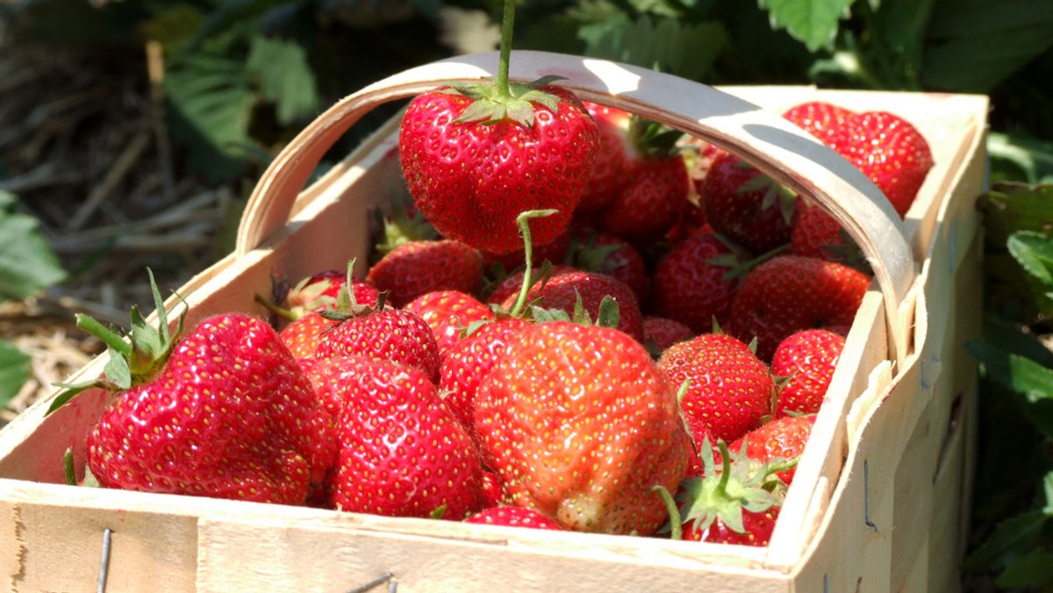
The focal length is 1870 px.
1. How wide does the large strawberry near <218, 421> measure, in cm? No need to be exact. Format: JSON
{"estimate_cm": 5}
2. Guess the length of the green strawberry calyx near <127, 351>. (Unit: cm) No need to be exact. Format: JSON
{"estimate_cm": 4}
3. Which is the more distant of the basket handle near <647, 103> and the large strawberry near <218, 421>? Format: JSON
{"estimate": "basket handle"}
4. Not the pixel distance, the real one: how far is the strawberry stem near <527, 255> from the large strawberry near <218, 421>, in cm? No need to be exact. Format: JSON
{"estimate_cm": 9}
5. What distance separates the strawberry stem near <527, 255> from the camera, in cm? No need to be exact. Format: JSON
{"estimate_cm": 44}
